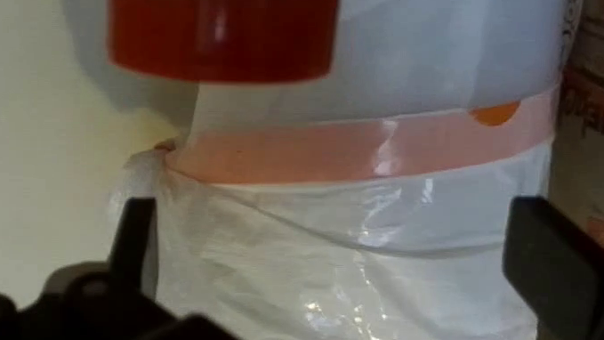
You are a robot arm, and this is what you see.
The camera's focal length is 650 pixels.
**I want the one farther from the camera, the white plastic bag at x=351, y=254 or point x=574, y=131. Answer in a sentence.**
For the white plastic bag at x=351, y=254 versus point x=574, y=131, the deeper object is point x=574, y=131.

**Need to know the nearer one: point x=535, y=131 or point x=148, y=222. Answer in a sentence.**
Between point x=535, y=131 and point x=148, y=222, the one more in the foreground is point x=148, y=222.

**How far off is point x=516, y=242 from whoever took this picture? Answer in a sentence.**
Point x=516, y=242 lies at roughly 16.8 cm from the camera.

